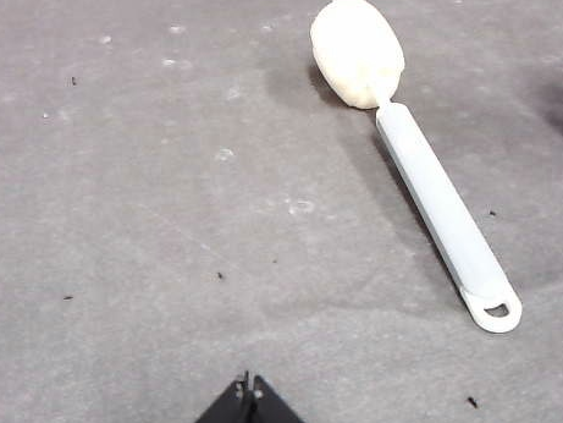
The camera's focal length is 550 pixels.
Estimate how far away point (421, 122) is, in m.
0.362
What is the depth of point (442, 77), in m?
0.407
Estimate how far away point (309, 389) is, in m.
0.218
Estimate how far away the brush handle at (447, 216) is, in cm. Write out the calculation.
Real size ≈ 1.9 cm
Edge pixels: (429, 226), (466, 207)
Size in the image = √((466 - 429)² + (226 - 207)²) = 42 px
Distance = focal length · real size / size in the image = 550 · 1.9 / 42 = 24.9 cm
